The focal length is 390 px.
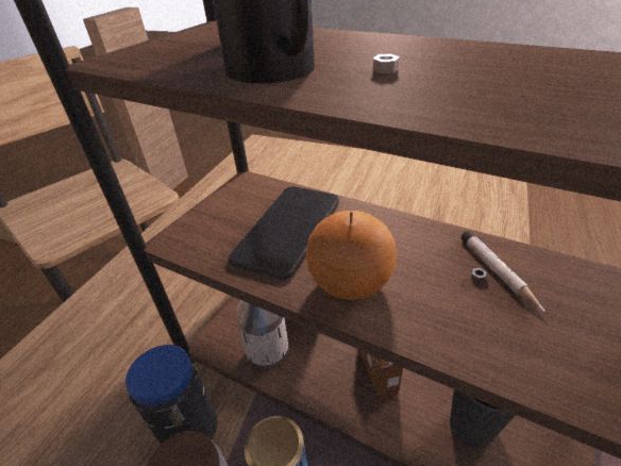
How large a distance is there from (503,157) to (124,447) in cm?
53.0

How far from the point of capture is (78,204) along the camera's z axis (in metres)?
1.275

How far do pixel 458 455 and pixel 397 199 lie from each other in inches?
21.42

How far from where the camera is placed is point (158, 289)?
0.486 m

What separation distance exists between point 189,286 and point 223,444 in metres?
0.291

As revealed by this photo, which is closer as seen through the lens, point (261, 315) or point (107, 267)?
point (261, 315)

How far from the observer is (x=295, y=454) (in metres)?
0.339

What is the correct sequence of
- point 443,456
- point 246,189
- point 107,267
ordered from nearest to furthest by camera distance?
1. point 443,456
2. point 246,189
3. point 107,267

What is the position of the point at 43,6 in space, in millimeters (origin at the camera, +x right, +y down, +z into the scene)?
(-199, -168, 304)

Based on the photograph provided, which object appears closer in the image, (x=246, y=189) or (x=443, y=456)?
(x=443, y=456)

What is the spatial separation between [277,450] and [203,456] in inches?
3.40

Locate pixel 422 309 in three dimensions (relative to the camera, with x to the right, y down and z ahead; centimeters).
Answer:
(10.3, 7.0, 36.0)

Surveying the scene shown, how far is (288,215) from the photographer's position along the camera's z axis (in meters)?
0.472

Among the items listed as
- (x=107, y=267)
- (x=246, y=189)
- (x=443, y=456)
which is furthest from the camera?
(x=107, y=267)

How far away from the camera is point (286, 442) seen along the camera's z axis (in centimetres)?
34.8

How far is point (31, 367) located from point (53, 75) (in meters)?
0.461

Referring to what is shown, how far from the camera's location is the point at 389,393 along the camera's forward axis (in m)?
0.492

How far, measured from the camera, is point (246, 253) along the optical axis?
16.61 inches

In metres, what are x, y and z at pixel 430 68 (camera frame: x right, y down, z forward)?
(0.087, -0.119, 0.286)

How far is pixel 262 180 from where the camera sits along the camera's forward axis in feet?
1.820

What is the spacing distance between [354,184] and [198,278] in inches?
22.73

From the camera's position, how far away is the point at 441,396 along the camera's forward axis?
493 mm
